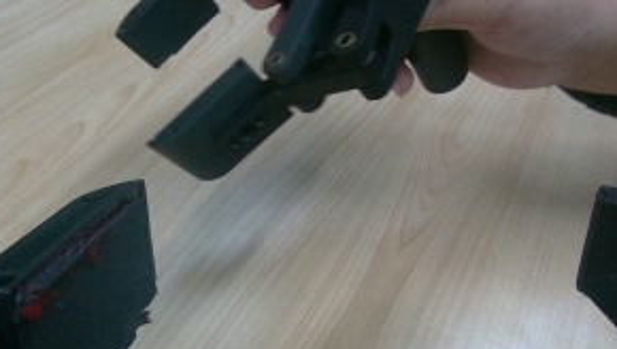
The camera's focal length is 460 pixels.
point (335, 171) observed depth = 30.1 centimeters.
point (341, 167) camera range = 30.3 centimeters.
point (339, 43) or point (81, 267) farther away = Point (339, 43).
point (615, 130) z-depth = 34.3 centimeters.
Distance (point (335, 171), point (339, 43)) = 17.8 centimeters.
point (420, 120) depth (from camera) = 33.7 centimeters.
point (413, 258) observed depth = 26.0 centimeters.
